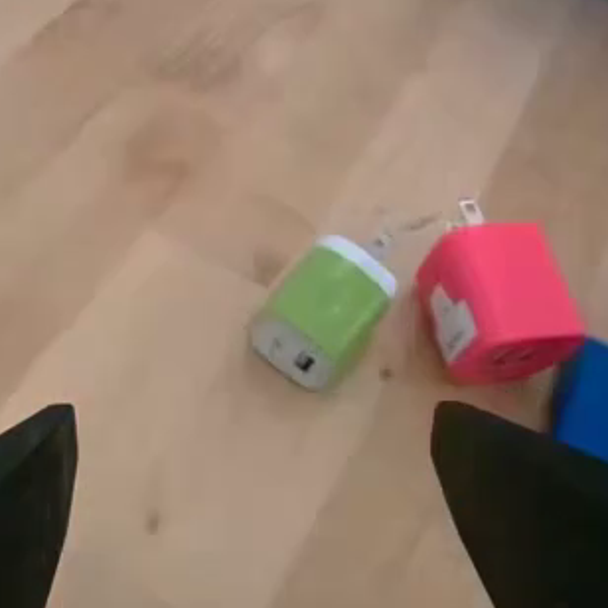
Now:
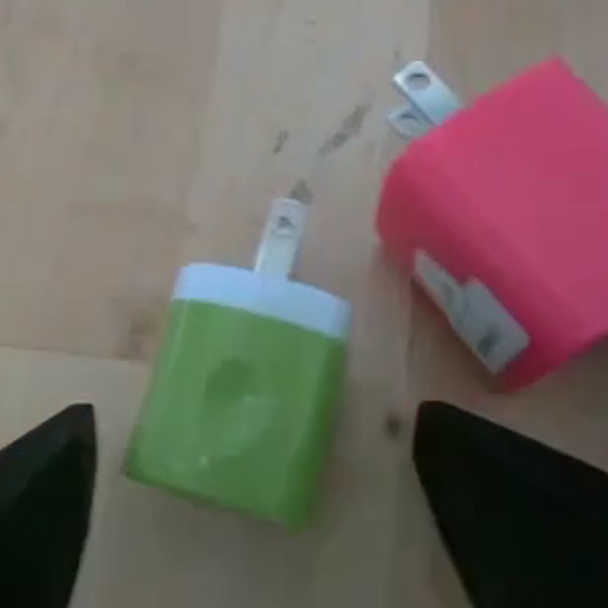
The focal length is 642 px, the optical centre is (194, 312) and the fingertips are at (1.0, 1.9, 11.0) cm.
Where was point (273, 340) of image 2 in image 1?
[359, 283]
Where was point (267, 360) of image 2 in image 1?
[353, 290]
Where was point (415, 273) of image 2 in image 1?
[429, 303]
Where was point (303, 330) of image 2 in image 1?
[374, 285]
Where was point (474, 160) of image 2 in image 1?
[481, 248]
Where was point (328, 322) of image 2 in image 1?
[387, 288]
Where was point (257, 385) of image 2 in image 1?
[344, 298]
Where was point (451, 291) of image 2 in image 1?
[447, 310]
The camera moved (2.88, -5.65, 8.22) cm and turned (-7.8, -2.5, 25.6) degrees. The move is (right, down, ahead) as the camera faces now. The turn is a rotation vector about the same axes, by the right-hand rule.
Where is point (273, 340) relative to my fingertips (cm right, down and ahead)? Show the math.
In image 1: (359, 283)
Lens distortion: small
Corrected for the turn = (359, 283) rotated by (7.8, 2.5, -25.6) degrees = (343, 119)
Parallax in y = 119 - 340 = -221 px
Pixels from centre = 119 - 312 = -193 px
Depth = (focal length * move down - pixels from centre * move ahead) / parallax = (642 * (-5.65) - (-193) * 8.22) / (-221) = (-3627.3 - (-1586.46)) / (-221) = -2040.84 / (-221) = 9.2 cm
Right of the camera = (x - centre x) * depth / focal length = (273 - 194) * 9.2 / 642 = 1.1 cm
Down from the camera = (y - centre y) * depth / focal length = (340 - 312) * 9.2 / 642 = 0.4 cm
From the fingertips = (right, down, depth) - fingertips = (1.1, 0.4, 9.2) - (1.0, 1.9, 11.0) = (0.1, -1.5, -1.8) cm
Between the fingers? no
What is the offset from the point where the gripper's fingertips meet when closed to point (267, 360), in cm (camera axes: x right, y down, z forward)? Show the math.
In image 1: (353, 290)
Lens distortion: small
Corrected for the turn = (353, 290) rotated by (7.8, 2.5, -25.6) degrees = (340, 128)
Parallax in y = 128 - 360 = -232 px
Pixels from centre = 128 - 312 = -184 px
Depth = (focal length * move down - pixels from centre * move ahead) / parallax = (642 * (-5.65) - (-184) * 8.22) / (-232) = (-3627.3 - (-1512.48)) / (-232) = -2114.82 / (-232) = 9.1 cm
Right of the camera = (x - centre x) * depth / focal length = (267 - 194) * 9.1 / 642 = 1.0 cm
Down from the camera = (y - centre y) * depth / focal length = (360 - 312) * 9.1 / 642 = 0.7 cm
From the fingertips = (right, down, depth) - fingertips = (1.0, 0.7, 9.1) - (1.0, 1.9, 11.0) = (0.0, -1.2, -1.9) cm
Between the fingers? maybe
